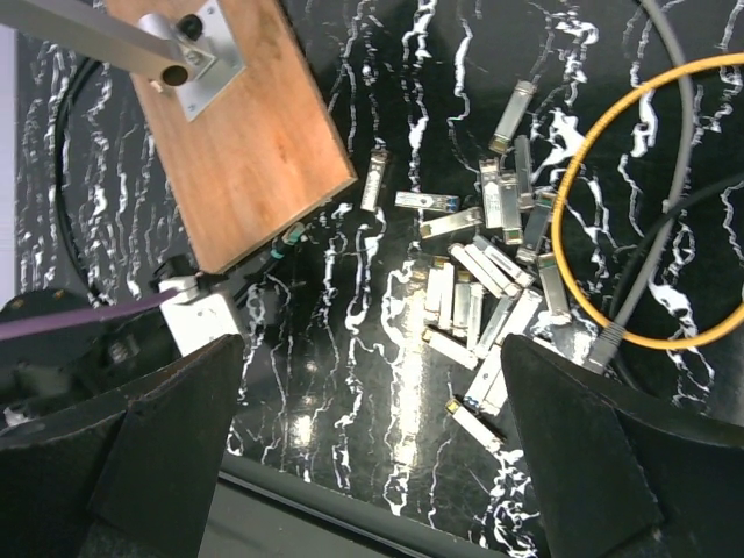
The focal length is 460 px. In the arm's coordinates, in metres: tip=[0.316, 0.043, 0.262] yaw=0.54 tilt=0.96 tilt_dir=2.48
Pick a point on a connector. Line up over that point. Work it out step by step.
Connector: at (602, 351)
Spot straight below the gripper: (516, 307)
Error right in the picture ~ 0.062 m
Error up in the picture ~ -0.030 m
Picture right, in the arm's axes = (cos(yaw), sin(yaw)) = (cos(0.54), sin(0.54)) = (0.858, 0.514)
Picture up, in the arm's axes = (-sin(yaw), cos(yaw)) = (-0.514, 0.858)
Move = error right * picture right + error up * picture up = 0.062 * (0.858, 0.514) + (-0.030) * (-0.514, 0.858) = (0.069, 0.006) m
Target = tip + move = (0.316, 0.043) + (0.069, 0.006) = (0.385, 0.049) m
Distance to move = sqrt(0.069**2 + 0.006**2) = 0.069 m
Lined up already (within 0.02 m)? 0.069 >= 0.02, so no
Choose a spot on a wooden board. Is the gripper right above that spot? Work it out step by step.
Wooden board: at (259, 159)
Spot straight below the gripper: (516, 307)
Error right in the picture ~ -0.259 m
Error up in the picture ~ 0.150 m
Picture right, in the arm's axes = (cos(yaw), sin(yaw)) = (cos(0.54), sin(0.54)) = (0.858, 0.514)
Picture up, in the arm's axes = (-sin(yaw), cos(yaw)) = (-0.514, 0.858)
Move = error right * picture right + error up * picture up = -0.259 * (0.858, 0.514) + 0.150 * (-0.514, 0.858) = (-0.299, -0.004) m
Target = tip + move = (0.316, 0.043) + (-0.299, -0.004) = (0.017, 0.039) m
Distance to move = sqrt((-0.299)**2 + (-0.004)**2) = 0.299 m
Lined up (within 0.02 m)? 0.299 >= 0.02, so no
